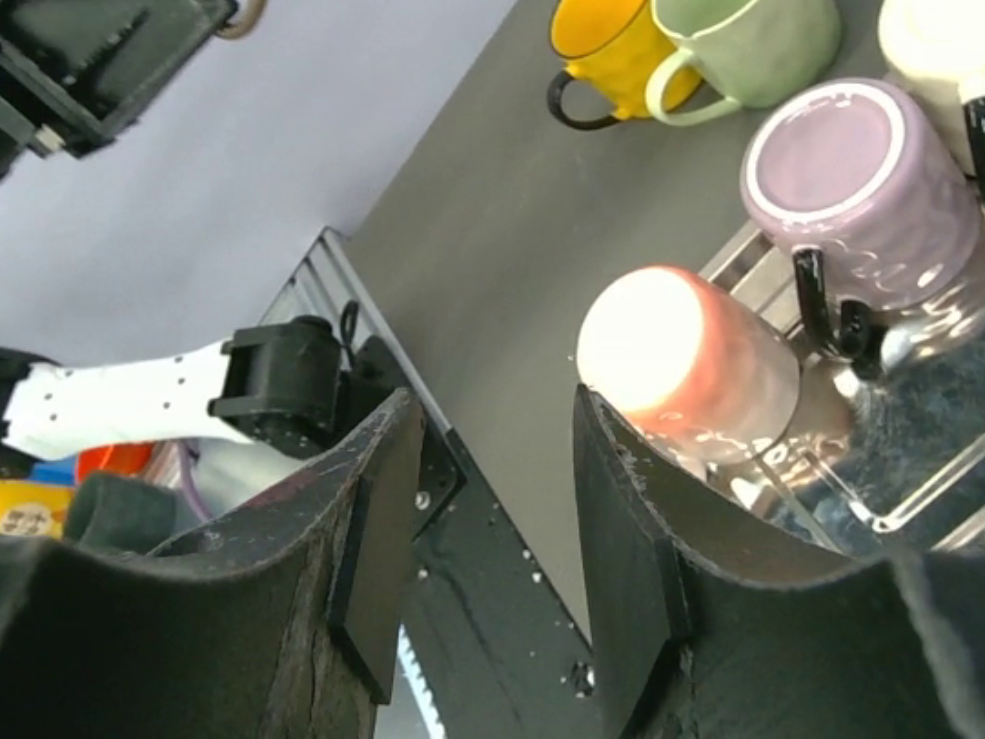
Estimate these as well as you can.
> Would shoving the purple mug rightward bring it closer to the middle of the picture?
no
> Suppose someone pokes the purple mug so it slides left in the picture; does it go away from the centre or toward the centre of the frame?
toward the centre
